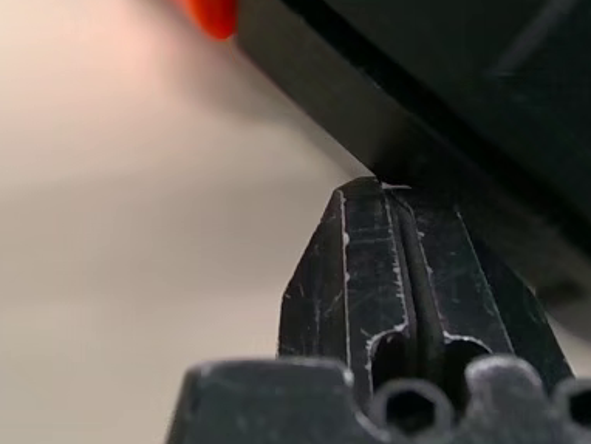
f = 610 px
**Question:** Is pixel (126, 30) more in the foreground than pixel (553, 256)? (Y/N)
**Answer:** N

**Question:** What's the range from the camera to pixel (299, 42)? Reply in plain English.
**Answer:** The depth is 3.3 inches.

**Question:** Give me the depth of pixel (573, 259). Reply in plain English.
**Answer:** Maybe 3.0 inches.

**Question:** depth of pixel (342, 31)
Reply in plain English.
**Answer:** Estimated at 3.1 inches.

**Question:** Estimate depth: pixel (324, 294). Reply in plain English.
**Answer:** Roughly 2.6 inches from the viewpoint.

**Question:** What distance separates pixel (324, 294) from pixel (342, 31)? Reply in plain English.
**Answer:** ~1.4 inches

